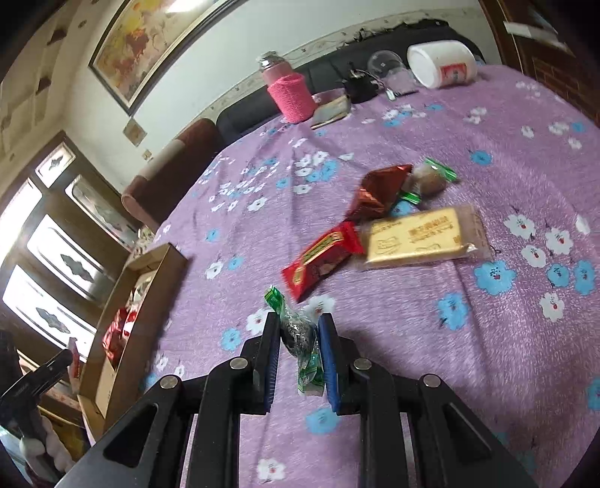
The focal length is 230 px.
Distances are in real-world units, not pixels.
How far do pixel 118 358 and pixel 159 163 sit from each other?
1.417 metres

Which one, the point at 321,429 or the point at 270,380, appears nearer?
the point at 270,380

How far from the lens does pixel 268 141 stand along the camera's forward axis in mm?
463

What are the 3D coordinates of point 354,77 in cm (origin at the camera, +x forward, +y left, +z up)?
(33.2, -11.2, 35.0)

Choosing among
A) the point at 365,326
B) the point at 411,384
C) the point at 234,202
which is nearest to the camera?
the point at 411,384

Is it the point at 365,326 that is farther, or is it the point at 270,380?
the point at 365,326

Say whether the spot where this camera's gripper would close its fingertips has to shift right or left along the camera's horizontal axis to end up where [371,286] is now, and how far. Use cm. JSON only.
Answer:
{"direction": "right", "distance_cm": 4.8}

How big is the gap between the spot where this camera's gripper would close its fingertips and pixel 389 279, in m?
0.065

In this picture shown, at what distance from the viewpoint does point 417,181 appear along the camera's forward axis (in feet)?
0.492

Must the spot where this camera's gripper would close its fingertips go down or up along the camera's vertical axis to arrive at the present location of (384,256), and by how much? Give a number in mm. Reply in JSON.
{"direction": "up", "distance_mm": 38}

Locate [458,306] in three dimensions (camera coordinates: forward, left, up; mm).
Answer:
(104, -91, -26)

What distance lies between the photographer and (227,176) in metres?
0.462

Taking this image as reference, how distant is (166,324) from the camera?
0.820ft

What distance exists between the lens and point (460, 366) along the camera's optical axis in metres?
0.086

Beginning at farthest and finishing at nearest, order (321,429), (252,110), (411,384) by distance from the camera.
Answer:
(252,110), (321,429), (411,384)

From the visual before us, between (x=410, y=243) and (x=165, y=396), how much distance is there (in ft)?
0.501

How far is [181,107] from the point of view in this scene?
60.87 inches

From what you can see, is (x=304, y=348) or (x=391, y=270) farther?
(x=391, y=270)

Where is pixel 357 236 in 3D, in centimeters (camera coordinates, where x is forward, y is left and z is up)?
(17.0, -4.7, 1.7)

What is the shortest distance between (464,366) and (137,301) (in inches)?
15.68

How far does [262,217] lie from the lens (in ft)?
0.880

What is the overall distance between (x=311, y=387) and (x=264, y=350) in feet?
0.103

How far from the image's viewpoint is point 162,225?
0.504 meters

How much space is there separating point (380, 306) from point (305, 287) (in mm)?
57

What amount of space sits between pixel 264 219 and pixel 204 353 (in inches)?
6.24

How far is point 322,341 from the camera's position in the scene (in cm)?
10.2

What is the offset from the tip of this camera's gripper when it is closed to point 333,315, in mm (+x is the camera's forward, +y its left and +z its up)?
(19, -24, 0)
